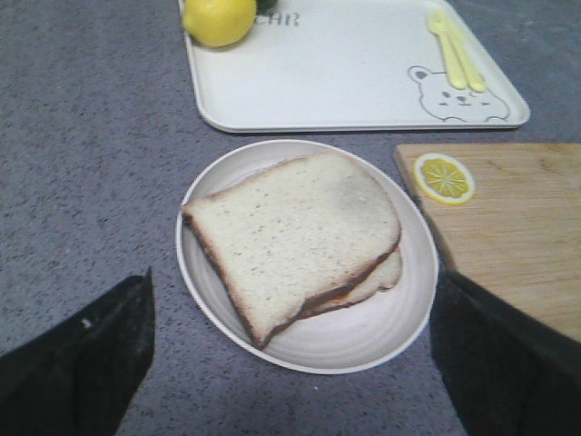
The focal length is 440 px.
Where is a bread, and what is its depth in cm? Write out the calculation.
Position in the image: (295, 235)
Endpoints: (220, 278), (381, 188)
Apparent size = √((381 - 220)² + (278 - 188)²) = 184 px
Actual size ≈ 13.7 cm
Depth = focal length × actual size / apparent size = 440 × 13.7 / 184 = 32.8 cm
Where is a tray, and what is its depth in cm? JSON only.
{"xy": [323, 64], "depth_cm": 51.0}
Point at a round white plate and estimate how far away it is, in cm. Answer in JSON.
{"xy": [351, 340], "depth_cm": 31.8}
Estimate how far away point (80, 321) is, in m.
0.081
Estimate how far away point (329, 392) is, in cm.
29.7
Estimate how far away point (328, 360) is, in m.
0.300
